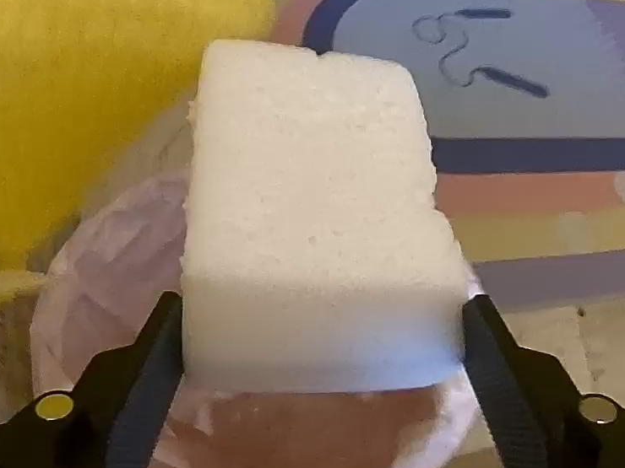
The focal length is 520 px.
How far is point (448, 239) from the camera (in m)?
0.131
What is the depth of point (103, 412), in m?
0.074
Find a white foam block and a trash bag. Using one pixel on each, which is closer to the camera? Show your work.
White foam block: pixel (327, 273), depth ≈ 11.6 cm
Trash bag: pixel (247, 467), depth ≈ 32.6 cm
Comparison: 11.6 < 32.6
Closer: white foam block
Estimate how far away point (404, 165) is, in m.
0.142
